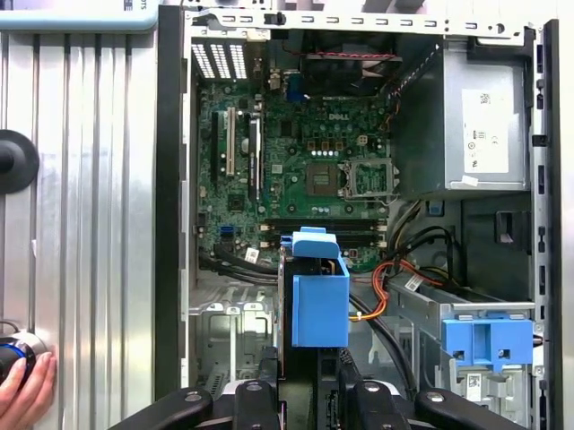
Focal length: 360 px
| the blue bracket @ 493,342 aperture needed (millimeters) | 43 |
